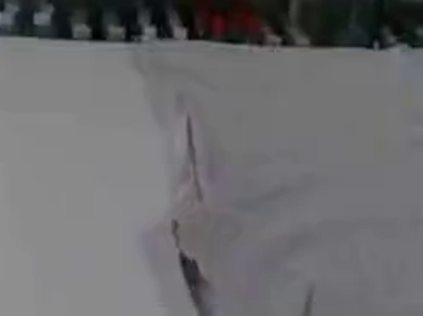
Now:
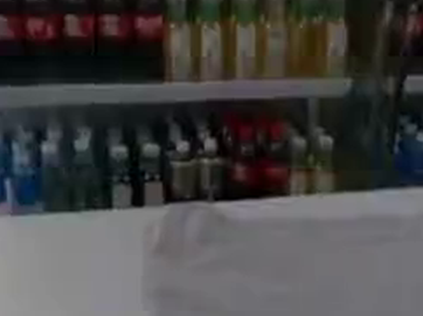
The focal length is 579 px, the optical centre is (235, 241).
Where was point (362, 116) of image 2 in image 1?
[342, 20]
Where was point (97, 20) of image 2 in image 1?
out of view
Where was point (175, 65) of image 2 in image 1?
out of view
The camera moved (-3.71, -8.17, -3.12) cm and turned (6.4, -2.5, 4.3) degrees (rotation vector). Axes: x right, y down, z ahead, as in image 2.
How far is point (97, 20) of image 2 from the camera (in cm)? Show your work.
Match in image 1: out of view, so can't triangulate
Depth ≈ 118.6 cm
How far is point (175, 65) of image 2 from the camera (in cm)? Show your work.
Match in image 1: out of view, so can't triangulate
Depth ≈ 126.0 cm
